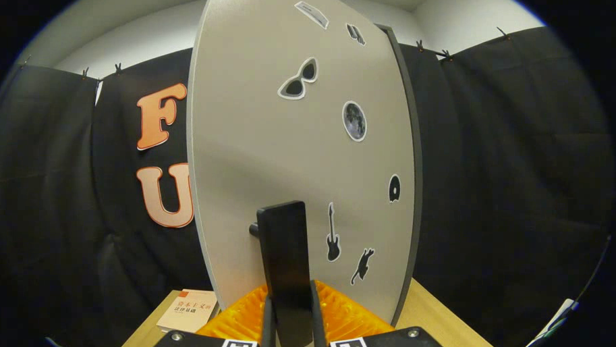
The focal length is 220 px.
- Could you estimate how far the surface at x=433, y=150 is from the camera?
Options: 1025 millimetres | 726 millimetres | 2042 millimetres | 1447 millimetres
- 726 millimetres
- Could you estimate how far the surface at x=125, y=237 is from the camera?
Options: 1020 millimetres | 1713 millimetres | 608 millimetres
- 608 millimetres
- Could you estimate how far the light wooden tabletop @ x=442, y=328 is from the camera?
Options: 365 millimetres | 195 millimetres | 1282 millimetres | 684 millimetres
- 195 millimetres
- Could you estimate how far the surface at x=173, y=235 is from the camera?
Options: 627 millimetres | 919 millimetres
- 627 millimetres
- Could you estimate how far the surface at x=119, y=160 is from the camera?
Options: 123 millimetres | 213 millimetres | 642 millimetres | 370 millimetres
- 642 millimetres
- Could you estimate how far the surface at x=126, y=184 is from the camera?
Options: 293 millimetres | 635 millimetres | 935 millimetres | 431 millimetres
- 635 millimetres
